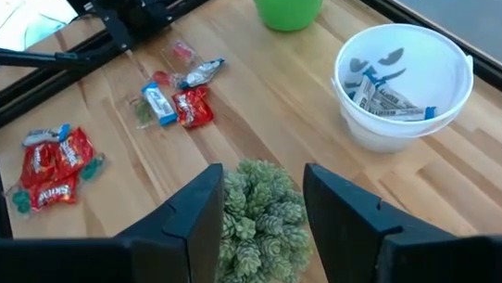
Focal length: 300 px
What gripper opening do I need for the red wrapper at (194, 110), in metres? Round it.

Maybe 0.05 m.

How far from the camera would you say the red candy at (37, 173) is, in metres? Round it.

0.50 m.

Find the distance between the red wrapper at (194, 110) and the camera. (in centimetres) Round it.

Close to 50 cm.

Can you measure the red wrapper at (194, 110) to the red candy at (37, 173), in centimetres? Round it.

roughly 28 cm

